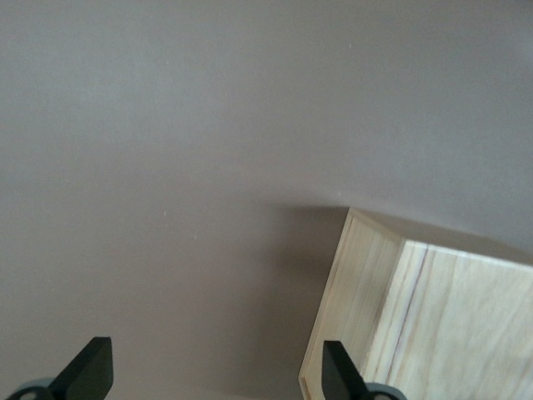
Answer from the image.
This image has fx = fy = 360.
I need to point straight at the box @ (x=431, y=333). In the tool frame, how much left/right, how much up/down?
9.8 in to the right / 3.8 in down

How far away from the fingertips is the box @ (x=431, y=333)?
14.9 in

